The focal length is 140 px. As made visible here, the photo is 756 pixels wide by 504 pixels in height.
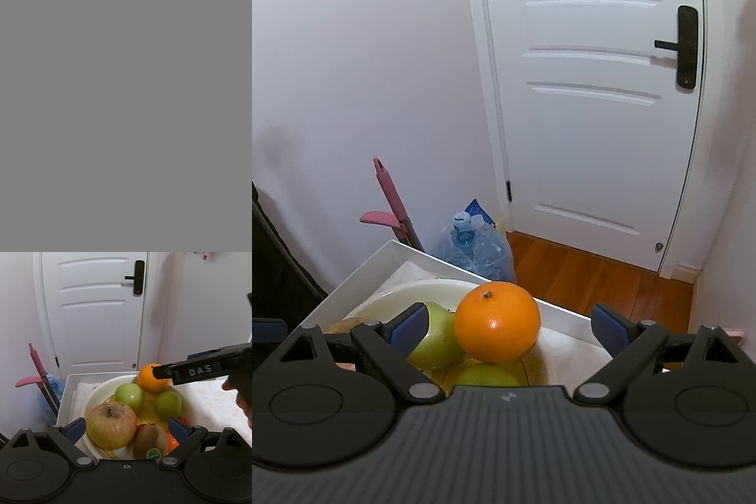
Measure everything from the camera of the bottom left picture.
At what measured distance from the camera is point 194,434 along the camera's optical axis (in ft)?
0.274

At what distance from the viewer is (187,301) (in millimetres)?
709

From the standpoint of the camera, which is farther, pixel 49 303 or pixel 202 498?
pixel 49 303

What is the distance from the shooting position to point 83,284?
0.834 m

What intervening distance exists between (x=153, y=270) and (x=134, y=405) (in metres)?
1.007

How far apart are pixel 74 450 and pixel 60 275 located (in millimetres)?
1113

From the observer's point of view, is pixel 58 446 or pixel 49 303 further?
pixel 49 303

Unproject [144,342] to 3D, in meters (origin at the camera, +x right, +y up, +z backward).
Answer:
(0.155, 0.303, -1.208)

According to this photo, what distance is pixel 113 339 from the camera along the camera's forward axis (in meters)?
1.155

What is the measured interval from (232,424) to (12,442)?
1.190ft

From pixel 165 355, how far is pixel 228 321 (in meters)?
0.730

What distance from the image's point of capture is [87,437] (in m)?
0.188

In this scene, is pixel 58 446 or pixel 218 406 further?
pixel 218 406

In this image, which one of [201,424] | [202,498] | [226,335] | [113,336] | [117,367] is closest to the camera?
[202,498]

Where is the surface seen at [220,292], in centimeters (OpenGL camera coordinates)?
(39.4, 36.9, -42.9)

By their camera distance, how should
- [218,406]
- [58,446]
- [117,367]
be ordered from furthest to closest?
[117,367] > [218,406] > [58,446]

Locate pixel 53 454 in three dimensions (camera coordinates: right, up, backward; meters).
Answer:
(-0.037, -0.038, -0.059)

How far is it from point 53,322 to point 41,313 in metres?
0.126

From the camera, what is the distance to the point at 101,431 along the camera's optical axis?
6.63 inches

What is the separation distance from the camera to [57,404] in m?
0.483

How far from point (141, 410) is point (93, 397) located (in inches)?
3.51

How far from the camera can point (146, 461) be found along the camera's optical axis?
60 millimetres

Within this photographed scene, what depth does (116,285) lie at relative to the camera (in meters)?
0.869
